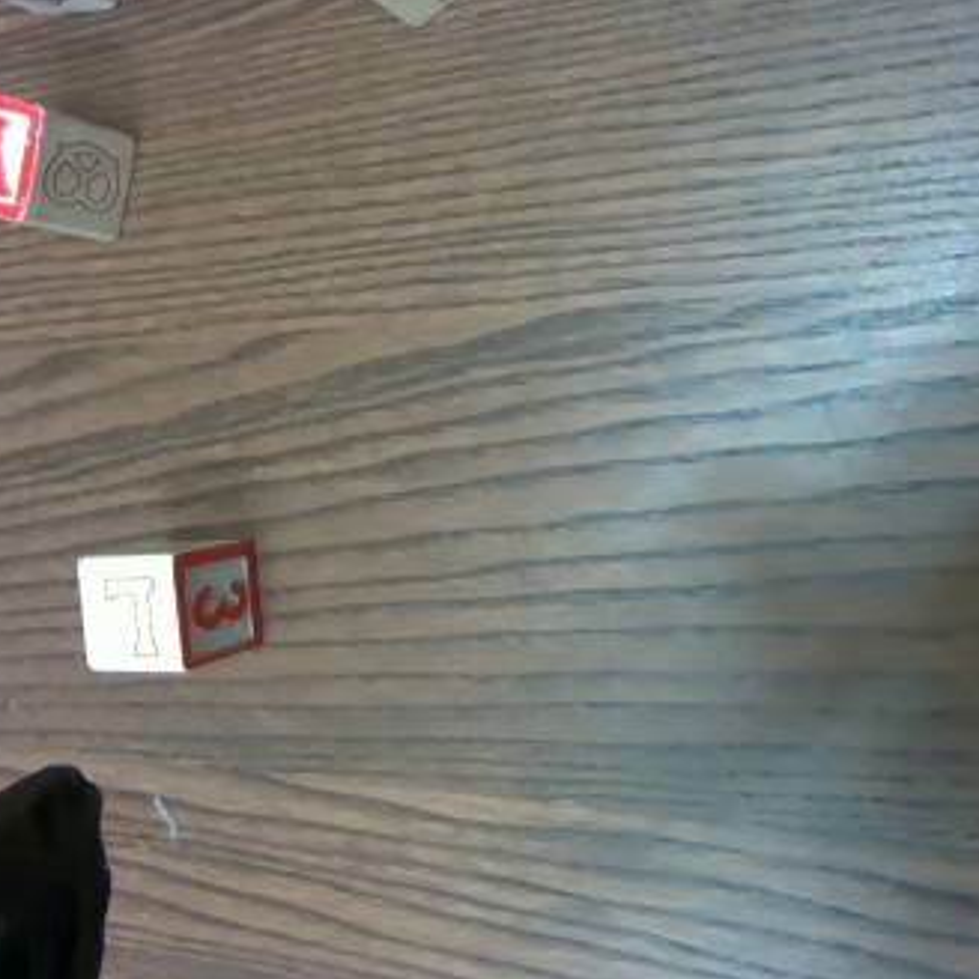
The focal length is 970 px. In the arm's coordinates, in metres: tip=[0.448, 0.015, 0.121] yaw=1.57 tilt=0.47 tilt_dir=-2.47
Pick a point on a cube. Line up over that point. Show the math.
Cube: at (174, 604)
Where the gripper would land: (786, 589)
Offset right in the picture ≈ -0.144 m
Offset up in the picture ≈ -0.008 m
Picture right, in the arm's axes = (cos(yaw), sin(yaw)) = (cos(1.57), sin(1.57)) = (0.001, 1.000)
Picture up, in the arm's axes = (-sin(yaw), cos(yaw)) = (-1.000, 0.001)
Move = offset right × picture right + offset up × picture up = -0.144 × (0.001, 1.000) + (-0.008) × (-1.000, 0.001) = (0.008, -0.144) m
Goal = tip + move = (0.448, 0.015) + (0.008, -0.144) = (0.456, -0.129) m
Distance to move = √(0.008² + (-0.144)²) = 0.144 m
Lined up before moving (within 0.02 m)? 0.144 ≥ 0.02, so no
